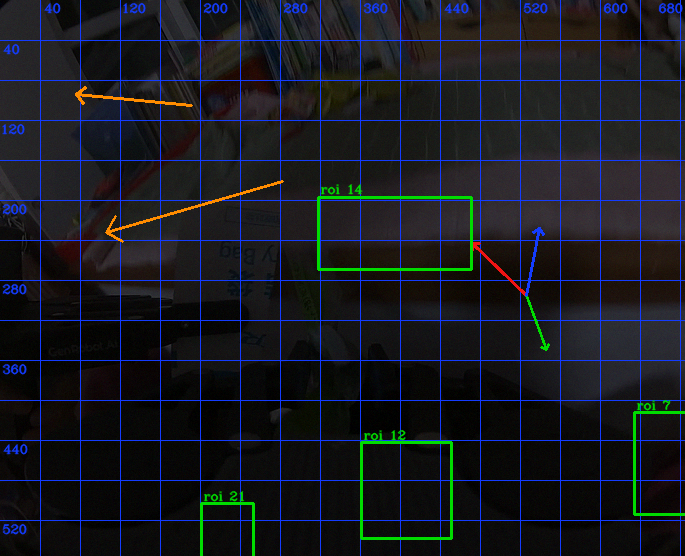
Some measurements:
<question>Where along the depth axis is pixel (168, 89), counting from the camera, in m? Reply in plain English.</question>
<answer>Approximately 0.645 m.</answer>
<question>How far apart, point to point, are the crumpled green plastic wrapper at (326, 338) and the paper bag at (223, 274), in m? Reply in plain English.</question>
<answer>Close to 0.081 m.</answer>
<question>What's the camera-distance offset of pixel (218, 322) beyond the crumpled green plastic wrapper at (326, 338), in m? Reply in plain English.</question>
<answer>Roughly 0.035 m.</answer>
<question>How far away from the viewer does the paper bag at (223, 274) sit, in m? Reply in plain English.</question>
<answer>Approximately 0.179 m.</answer>
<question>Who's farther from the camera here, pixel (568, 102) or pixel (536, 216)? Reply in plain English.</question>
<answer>I think pixel (568, 102).</answer>
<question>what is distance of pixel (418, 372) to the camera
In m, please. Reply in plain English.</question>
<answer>0.090 m.</answer>
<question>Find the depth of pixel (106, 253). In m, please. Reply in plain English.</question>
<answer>Roughly 0.401 m.</answer>
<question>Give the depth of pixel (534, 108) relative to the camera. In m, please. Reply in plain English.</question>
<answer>The depth is 0.245 m.</answer>
